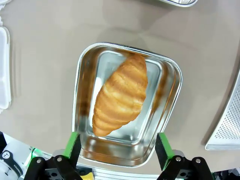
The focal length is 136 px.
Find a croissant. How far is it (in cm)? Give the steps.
Location: (121, 95)
Edges: (100, 88), (143, 103)
Size in pixels = √((143 - 100)² + (103 - 88)²) = 46 px
Real size ≈ 6.3 cm
Depth = focal length × real size / size in pixels = 136 × 6.3 / 46 = 18.6 cm
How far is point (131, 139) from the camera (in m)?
0.251
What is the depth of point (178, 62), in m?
0.198
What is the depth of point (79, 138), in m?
0.122
